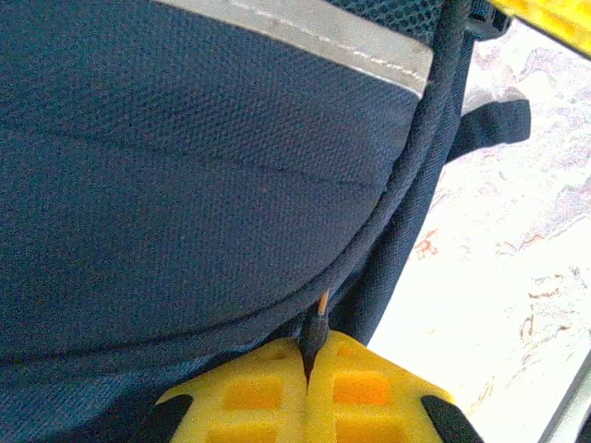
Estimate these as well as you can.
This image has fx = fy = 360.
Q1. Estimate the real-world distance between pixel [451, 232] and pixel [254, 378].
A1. 0.169 metres

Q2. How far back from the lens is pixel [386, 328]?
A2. 0.191 metres

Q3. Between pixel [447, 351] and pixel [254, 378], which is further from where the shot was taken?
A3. Pixel [447, 351]

